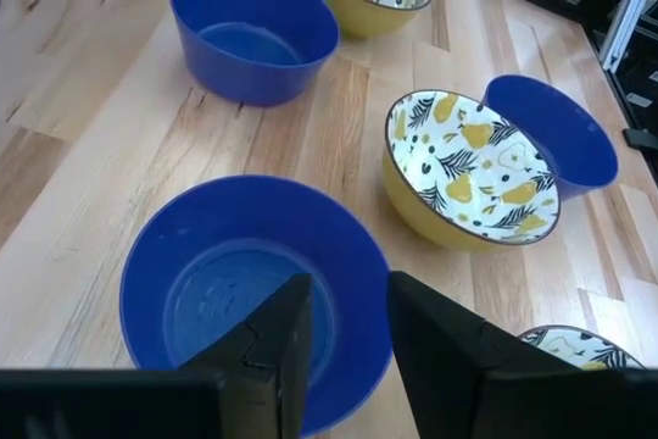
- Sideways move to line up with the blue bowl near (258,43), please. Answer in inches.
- left 2.4 inches
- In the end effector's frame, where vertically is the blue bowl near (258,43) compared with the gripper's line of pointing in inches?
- up 3.4 inches
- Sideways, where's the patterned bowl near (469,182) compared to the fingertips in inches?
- right 4.1 inches
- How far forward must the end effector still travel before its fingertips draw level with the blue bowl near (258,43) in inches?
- 10.6 inches
